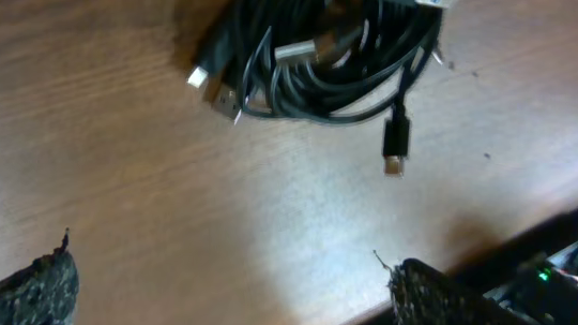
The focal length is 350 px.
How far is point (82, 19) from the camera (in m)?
0.113
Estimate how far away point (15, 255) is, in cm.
14.9
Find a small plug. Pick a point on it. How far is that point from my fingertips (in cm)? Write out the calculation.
Where the fingertips would meet: pixel (240, 273), depth ≈ 9.5 cm
Small plug: pixel (396, 137), depth ≈ 13.5 cm
Forward = object depth − fingertip depth = 13.5 − 9.5 = 4.0 cm
Right of the fingertips ≈ 6.0 cm
Down from the fingertips ≈ -3.9 cm
Distance = √(forward² + right² + down²) = √(4.0² + 6.0² + (-3.9)²) = 8.2 cm
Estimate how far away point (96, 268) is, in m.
0.170
